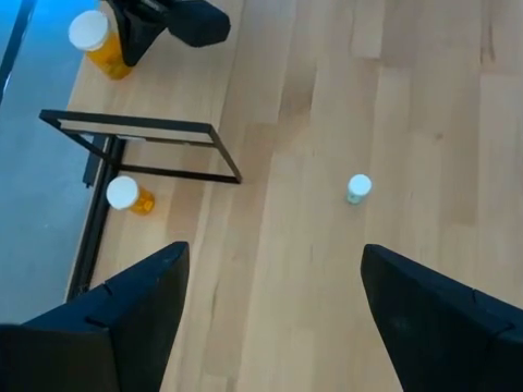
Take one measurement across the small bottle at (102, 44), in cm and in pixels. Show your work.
Physical size ≈ 4.0 cm
Edge pixels: (89, 58), (115, 32)
Size in the image = √((115 - 89)² + (58 - 32)²) = 37 px
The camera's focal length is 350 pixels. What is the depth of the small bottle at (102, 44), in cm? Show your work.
Depth = focal length × physical size / size in the image = 350 × 4.0 / 37 = 37.8 cm
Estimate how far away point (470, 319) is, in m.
0.062
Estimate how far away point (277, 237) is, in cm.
49.6
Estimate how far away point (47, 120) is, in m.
0.400
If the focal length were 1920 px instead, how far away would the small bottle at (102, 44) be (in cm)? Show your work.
Depth = focal length × physical size / size in the image = 1920 × 4.0 / 37 = 207.6 cm
